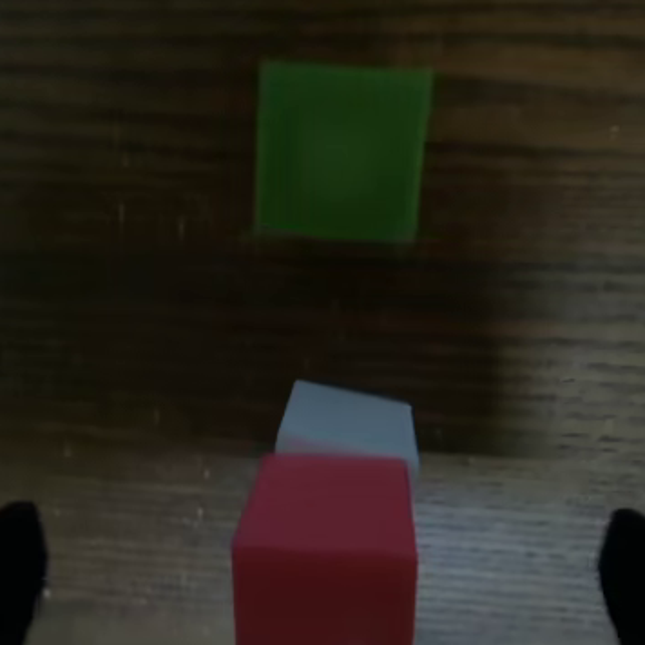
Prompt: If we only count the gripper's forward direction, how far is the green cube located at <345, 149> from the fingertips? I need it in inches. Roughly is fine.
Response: 1 in

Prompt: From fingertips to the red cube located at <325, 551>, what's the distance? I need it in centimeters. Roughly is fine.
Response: 2 cm

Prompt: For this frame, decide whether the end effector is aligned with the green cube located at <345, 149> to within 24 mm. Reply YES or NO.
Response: NO

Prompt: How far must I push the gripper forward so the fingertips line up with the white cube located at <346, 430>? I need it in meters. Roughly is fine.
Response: 0.02 m

